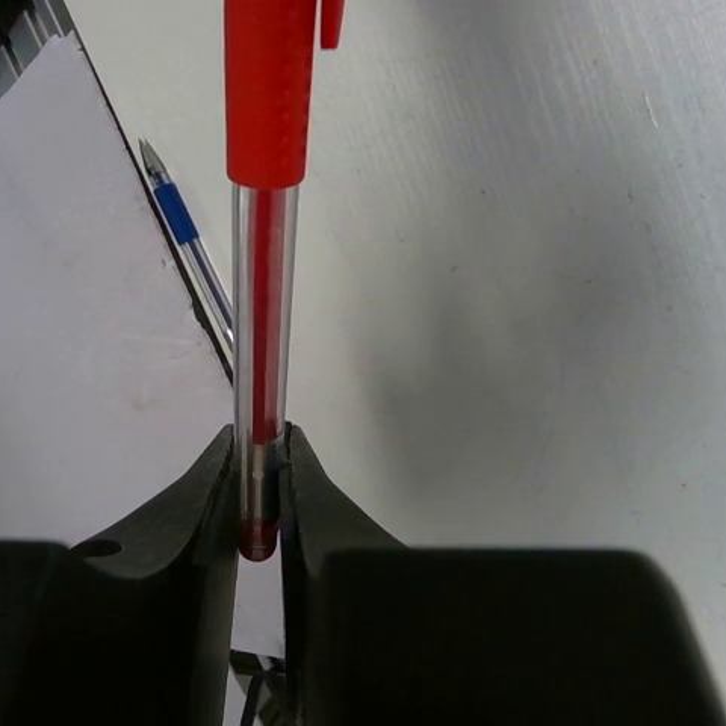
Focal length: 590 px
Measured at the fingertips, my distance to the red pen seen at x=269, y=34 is 9.8 centimetres.
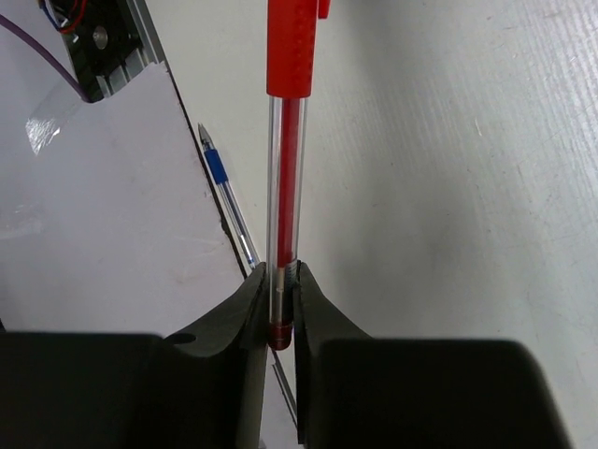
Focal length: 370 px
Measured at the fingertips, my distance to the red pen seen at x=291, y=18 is 9.7 centimetres.
